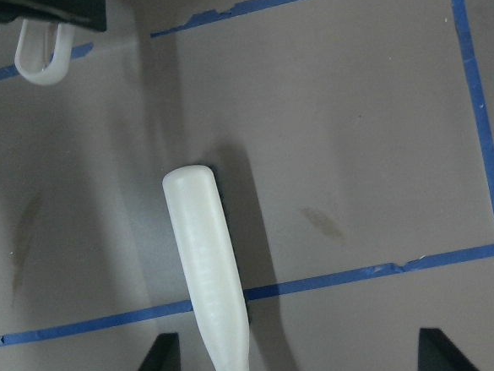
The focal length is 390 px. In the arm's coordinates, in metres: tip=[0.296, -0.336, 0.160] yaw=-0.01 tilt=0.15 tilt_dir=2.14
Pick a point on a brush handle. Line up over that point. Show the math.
Brush handle: pixel (196, 214)
Where the gripper would land: (298, 267)
Error right in the image ≈ -0.072 m
Error up in the image ≈ 0.048 m
Image right, in the arm's axes = (cos(yaw), sin(yaw)) = (cos(-0.01), sin(-0.01)) = (1.000, -0.010)
Image up, in the arm's axes = (-sin(yaw), cos(yaw)) = (0.010, 1.000)
Move = error right · image right + error up · image up = -0.072 · (1.000, -0.010) + 0.048 · (0.010, 1.000) = (-0.072, 0.049) m
New position = tip + move = (0.296, -0.336) + (-0.072, 0.049) = (0.224, -0.287) m
Length of the move = √((-0.072)² + 0.049²) = 0.087 m
Lined up before moving (within 0.02 m)? 0.087 ≥ 0.02, so no
